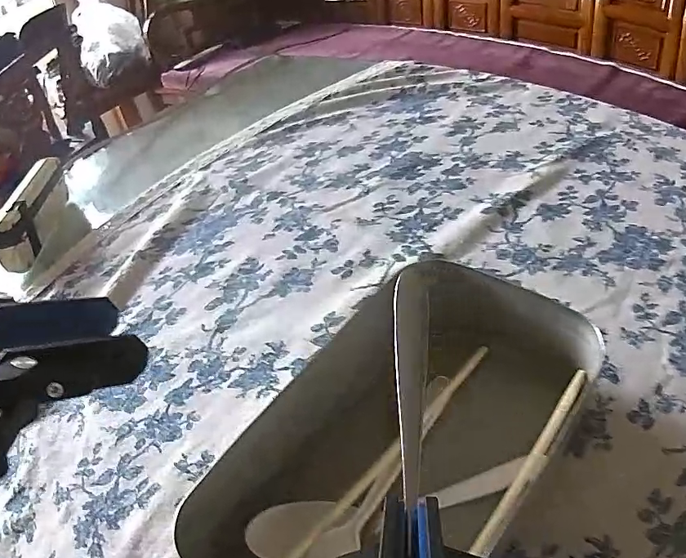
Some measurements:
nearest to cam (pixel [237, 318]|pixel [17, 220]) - Pixel [237, 318].
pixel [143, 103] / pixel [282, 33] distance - 55.6 centimeters.
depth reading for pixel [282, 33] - 158.1 centimeters.
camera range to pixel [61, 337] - 16.8 centimeters.
